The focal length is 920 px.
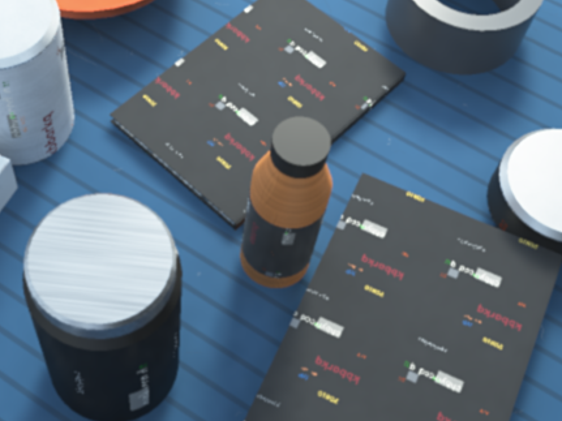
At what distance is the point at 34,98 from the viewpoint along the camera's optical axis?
0.547 m

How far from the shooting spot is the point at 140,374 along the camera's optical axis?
46.3 centimetres

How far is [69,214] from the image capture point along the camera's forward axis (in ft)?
1.413

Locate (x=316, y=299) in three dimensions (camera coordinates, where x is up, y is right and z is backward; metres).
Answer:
(-0.053, 0.021, -0.559)

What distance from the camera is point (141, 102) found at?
0.628 m

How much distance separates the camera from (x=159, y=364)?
472mm

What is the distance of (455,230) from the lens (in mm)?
594

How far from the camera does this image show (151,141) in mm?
613

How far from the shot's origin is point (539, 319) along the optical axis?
569mm

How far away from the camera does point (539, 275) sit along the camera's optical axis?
0.584 m
